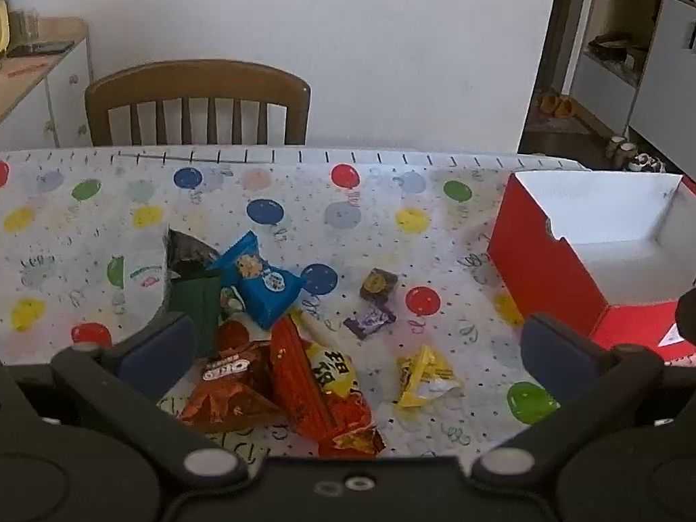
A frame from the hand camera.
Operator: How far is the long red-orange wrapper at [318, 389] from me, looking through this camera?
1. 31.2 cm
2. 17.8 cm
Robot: 1. 31.2 cm
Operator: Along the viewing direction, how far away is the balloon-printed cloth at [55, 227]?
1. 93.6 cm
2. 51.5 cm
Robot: 2. 51.5 cm
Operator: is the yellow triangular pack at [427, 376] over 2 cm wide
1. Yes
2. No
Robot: 1. Yes
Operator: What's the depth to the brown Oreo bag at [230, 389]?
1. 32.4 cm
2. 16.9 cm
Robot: 1. 32.4 cm
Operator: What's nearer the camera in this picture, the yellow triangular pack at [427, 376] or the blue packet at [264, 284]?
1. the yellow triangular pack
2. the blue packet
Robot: 1. the yellow triangular pack
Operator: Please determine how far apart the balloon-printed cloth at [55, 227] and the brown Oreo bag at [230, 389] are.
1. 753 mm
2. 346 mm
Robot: 2. 346 mm
